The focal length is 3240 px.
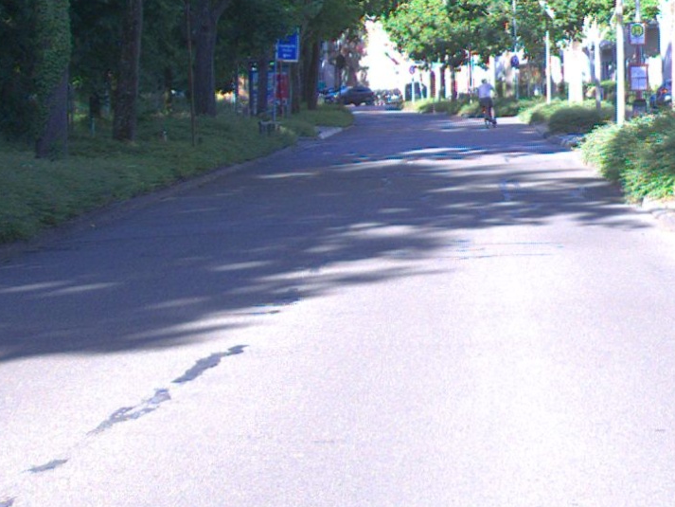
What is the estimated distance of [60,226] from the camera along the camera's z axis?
35462 mm

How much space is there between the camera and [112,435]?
14.4 metres

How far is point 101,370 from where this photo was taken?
17.8m

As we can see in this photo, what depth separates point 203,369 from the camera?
1739cm

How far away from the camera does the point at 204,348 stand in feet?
62.1

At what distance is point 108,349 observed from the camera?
1924cm
